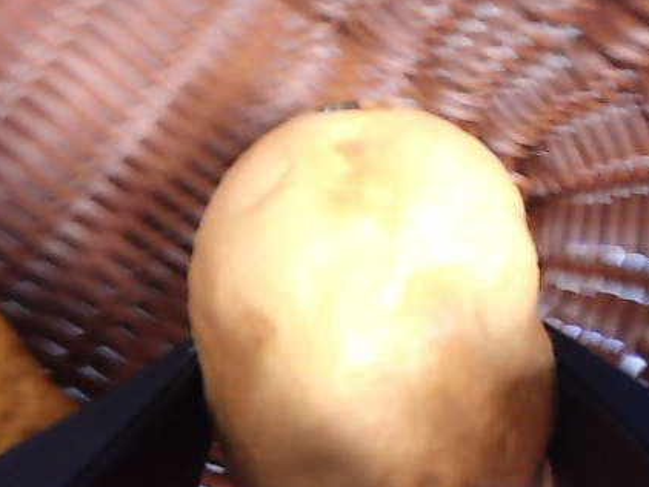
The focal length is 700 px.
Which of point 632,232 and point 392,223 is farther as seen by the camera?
point 632,232

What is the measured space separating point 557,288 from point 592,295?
0.040 feet

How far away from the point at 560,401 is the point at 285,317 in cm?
5.3

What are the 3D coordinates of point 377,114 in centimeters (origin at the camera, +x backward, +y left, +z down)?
(-11.1, -0.9, -2.1)

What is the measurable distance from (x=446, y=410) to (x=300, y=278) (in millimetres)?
27

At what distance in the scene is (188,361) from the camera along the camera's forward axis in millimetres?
125

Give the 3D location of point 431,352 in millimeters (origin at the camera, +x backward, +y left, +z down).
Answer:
(-94, -14, 15)

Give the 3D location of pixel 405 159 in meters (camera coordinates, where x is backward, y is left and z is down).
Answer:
(-0.102, -0.012, -0.012)

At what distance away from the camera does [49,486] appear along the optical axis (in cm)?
8.7

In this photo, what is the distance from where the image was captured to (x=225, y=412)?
0.10 meters

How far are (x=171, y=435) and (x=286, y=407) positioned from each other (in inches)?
1.15

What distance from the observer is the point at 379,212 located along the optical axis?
96 millimetres

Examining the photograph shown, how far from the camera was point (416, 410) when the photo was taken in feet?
0.31

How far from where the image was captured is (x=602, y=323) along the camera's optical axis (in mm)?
209

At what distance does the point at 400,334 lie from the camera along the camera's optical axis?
3.65 inches

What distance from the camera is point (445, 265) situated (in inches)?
3.76

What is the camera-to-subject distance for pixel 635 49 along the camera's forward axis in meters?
0.19

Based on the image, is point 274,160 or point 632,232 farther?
point 632,232

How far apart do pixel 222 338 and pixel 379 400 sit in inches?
0.93

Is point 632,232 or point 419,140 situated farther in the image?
point 632,232
